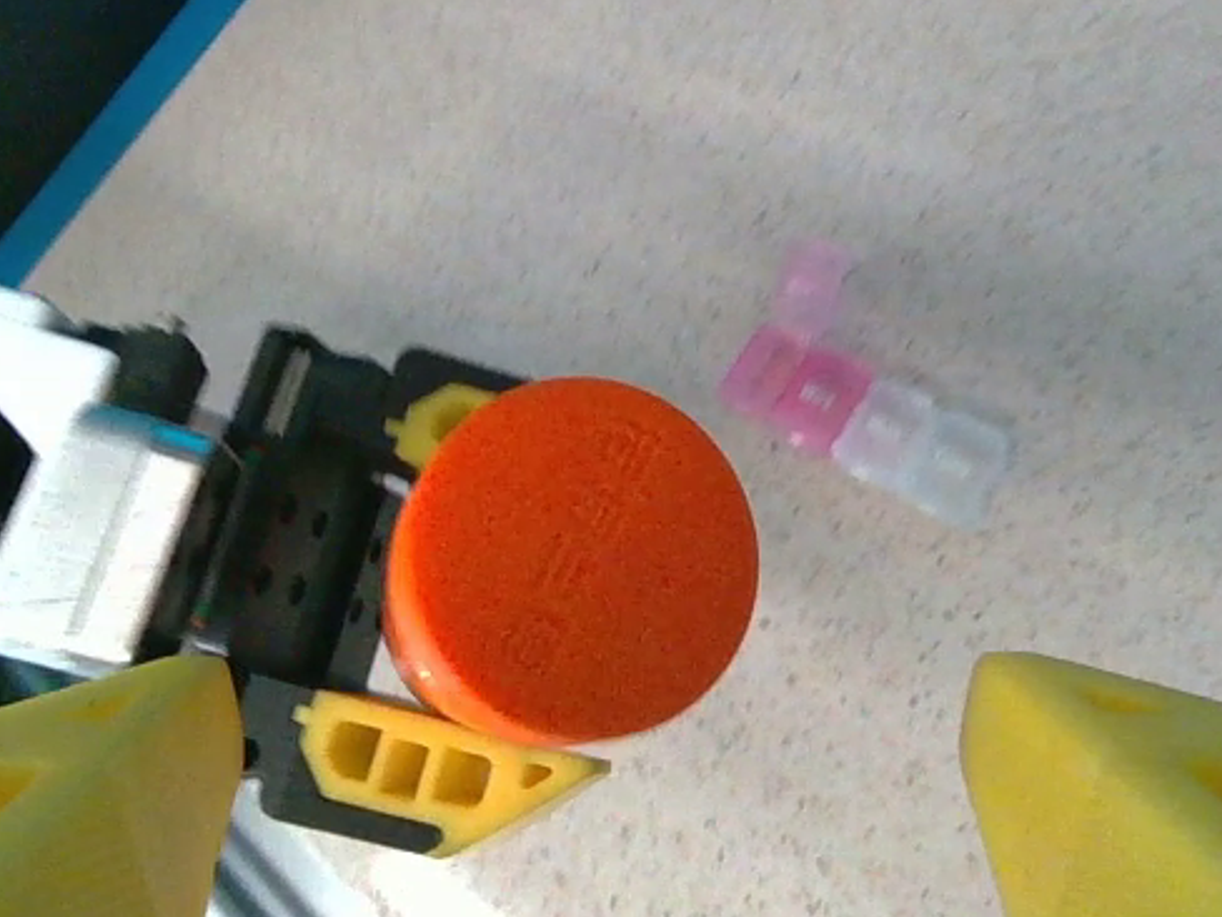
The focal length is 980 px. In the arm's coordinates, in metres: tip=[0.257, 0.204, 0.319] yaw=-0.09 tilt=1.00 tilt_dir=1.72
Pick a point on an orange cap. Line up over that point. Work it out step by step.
Orange cap: pixel (572, 569)
Where the gripper would land: (906, 823)
Error right in the image ≈ -0.015 m
Error up in the image ≈ 0.023 m
Image right, in the arm's axes = (cos(yaw), sin(yaw)) = (cos(-0.09), sin(-0.09)) = (0.996, -0.090)
Image up, in the arm's axes = (-sin(yaw), cos(yaw)) = (0.090, 0.996)
Move = error right * image right + error up * image up = -0.015 * (0.996, -0.090) + 0.023 * (0.090, 0.996) = (-0.013, 0.024) m
Goal = tip + move = (0.257, 0.204) + (-0.013, 0.024) = (0.244, 0.228) m
Distance to move = sqrt((-0.013)^2 + 0.024^2) = 0.027 m
Lined up before moving (within 0.02 m)? 0.027 >= 0.02, so no
